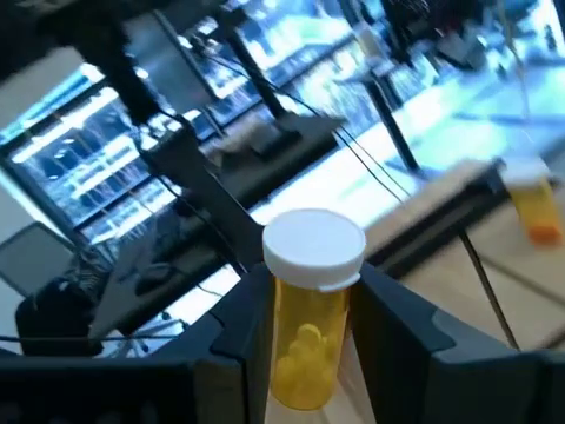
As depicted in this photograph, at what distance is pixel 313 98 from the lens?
357.5cm

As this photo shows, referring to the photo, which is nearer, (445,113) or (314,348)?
(314,348)

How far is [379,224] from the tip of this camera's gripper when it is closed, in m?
0.612

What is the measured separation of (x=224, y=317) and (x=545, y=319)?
0.427 meters

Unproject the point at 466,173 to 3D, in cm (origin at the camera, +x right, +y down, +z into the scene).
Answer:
(32.5, -6.7, 67.4)

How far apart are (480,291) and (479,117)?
8.923 ft

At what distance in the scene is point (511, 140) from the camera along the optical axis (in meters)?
2.296

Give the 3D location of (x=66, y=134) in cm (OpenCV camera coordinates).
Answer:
(-172.6, -61.6, 300.7)

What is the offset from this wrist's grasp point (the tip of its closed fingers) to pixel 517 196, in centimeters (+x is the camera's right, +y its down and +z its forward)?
(14.9, -2.9, 14.7)

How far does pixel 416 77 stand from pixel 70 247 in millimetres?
3269

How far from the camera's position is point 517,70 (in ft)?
10.095

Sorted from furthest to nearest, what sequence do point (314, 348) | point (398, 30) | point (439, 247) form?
point (398, 30) > point (439, 247) > point (314, 348)

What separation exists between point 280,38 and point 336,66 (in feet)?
1.861

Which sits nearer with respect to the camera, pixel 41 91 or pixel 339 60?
pixel 41 91

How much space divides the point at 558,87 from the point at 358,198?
1480 mm

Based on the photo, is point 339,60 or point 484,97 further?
point 339,60

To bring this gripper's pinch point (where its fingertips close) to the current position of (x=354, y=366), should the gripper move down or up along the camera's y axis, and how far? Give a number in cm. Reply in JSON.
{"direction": "down", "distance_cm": 17.2}

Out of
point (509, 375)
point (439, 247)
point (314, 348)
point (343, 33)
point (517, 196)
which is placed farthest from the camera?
point (343, 33)

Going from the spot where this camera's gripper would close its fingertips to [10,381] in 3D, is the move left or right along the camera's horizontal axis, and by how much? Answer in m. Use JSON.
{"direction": "left", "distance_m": 0.035}

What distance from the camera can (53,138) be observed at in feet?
9.831

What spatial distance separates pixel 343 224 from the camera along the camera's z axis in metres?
0.102

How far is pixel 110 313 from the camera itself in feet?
2.962

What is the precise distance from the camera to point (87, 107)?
3005 millimetres

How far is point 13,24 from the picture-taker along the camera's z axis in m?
0.255

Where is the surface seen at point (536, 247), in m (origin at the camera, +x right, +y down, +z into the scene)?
(0.183, 0.026, 0.274)

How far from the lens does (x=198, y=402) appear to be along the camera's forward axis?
36 mm

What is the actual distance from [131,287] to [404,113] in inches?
128.51
